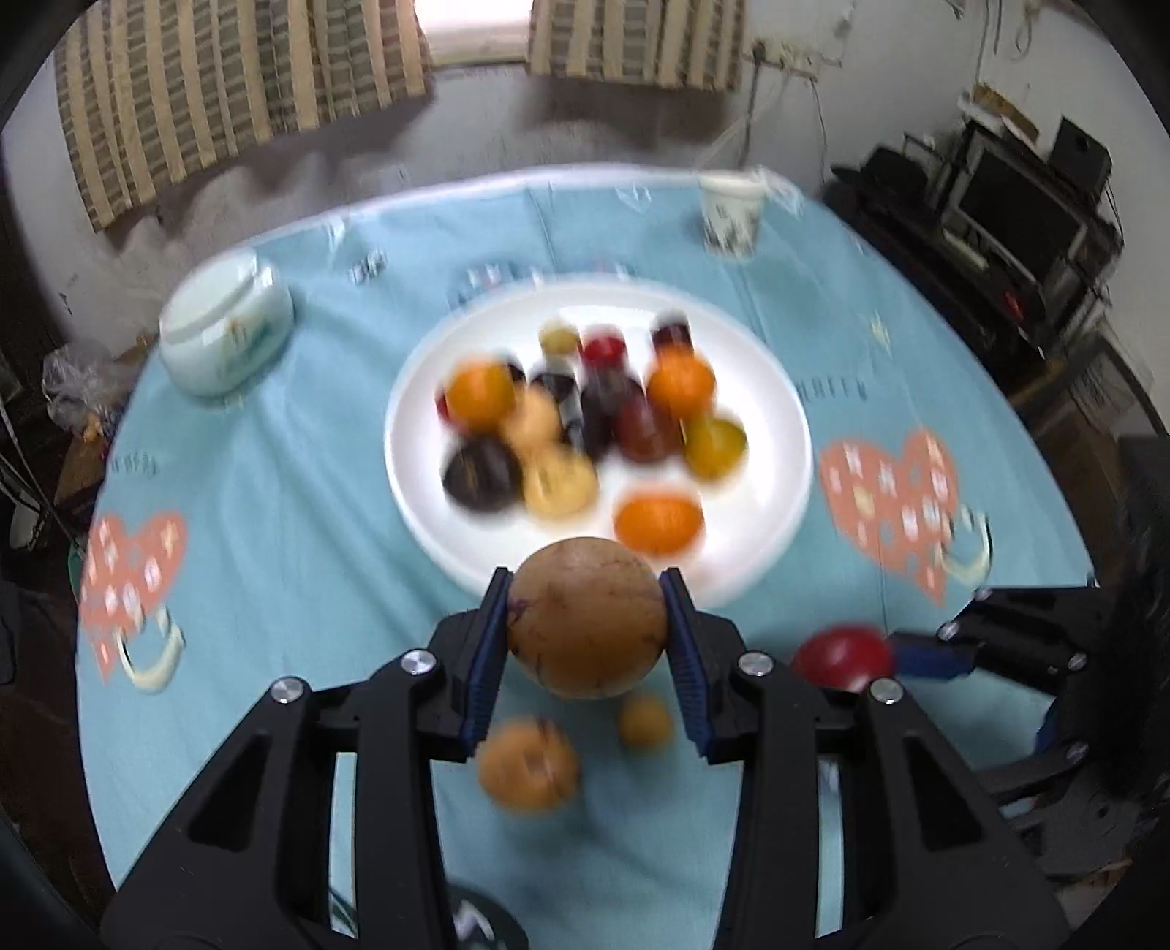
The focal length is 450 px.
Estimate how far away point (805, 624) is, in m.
0.220
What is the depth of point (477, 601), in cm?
22.1
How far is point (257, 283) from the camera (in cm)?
27.4
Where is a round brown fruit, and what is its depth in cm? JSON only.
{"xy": [589, 622], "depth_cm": 9.4}
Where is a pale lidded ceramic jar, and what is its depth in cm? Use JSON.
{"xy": [222, 333], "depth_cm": 25.0}
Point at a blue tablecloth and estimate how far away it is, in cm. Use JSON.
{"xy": [278, 511], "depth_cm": 23.7}
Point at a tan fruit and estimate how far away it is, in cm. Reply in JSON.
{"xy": [527, 764], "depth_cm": 15.2}
